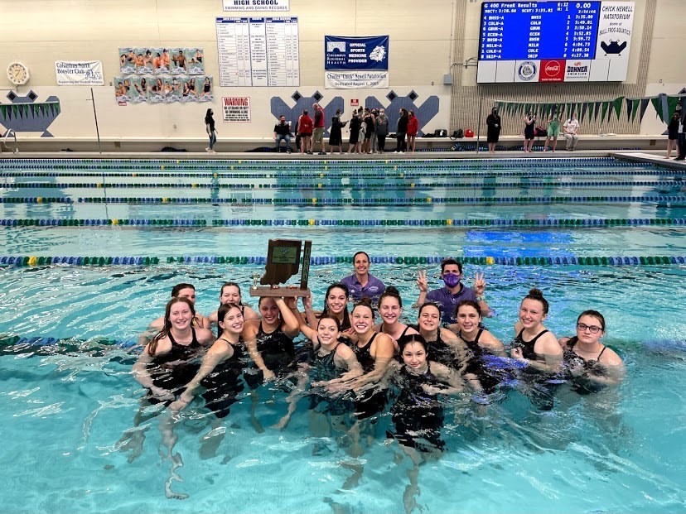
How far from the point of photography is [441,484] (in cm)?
252

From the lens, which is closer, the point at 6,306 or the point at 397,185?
the point at 6,306

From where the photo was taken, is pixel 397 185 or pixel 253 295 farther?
pixel 397 185

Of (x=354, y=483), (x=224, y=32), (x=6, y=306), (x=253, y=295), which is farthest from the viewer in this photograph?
(x=224, y=32)

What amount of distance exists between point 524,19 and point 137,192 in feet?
39.8

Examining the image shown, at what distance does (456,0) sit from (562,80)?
155 inches

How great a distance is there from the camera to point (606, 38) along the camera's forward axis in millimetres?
15664

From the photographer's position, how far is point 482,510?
7.82 ft

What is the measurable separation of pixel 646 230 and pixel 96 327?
660cm

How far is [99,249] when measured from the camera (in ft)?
20.4

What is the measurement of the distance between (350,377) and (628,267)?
374 cm

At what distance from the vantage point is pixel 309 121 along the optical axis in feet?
47.9

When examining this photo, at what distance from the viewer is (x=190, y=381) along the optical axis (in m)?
3.17

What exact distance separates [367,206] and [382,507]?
6469mm

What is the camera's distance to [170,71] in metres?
16.0

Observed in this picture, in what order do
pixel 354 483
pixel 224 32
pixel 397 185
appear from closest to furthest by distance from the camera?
1. pixel 354 483
2. pixel 397 185
3. pixel 224 32

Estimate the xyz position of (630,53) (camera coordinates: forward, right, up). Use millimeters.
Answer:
(15906, 8516, 6046)

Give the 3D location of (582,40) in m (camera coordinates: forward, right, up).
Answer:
(15.63, 6.99, 6.33)

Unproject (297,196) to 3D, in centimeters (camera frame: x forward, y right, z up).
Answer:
(947, -81, 107)

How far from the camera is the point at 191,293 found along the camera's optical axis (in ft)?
12.1

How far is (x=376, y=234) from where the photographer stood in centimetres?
696

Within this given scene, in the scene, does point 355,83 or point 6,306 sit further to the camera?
point 355,83

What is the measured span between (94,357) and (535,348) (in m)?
2.93
